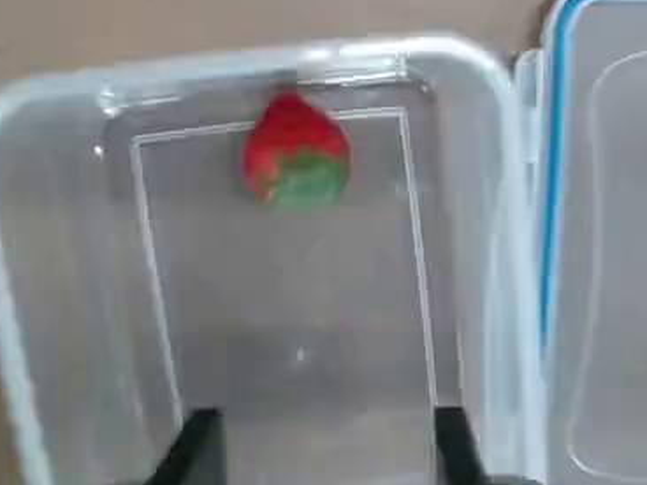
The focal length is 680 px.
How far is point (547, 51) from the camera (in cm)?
21.3
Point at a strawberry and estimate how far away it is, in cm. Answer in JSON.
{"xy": [294, 146], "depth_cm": 18.9}
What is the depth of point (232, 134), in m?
0.218
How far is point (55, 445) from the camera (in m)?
0.178
